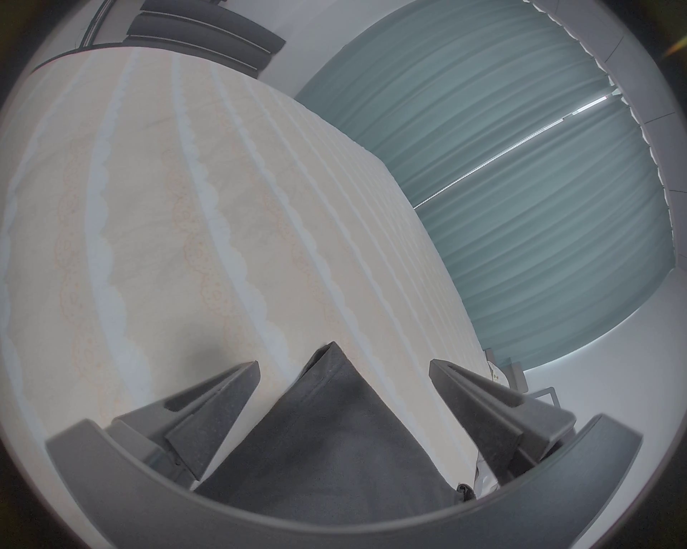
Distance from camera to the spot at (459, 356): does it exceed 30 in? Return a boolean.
False
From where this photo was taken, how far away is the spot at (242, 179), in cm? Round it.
15 cm
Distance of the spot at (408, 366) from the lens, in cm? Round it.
21 cm
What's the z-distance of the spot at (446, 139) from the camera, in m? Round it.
1.00 m
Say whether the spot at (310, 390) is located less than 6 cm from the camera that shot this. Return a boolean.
False
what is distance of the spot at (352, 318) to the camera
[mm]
178 mm
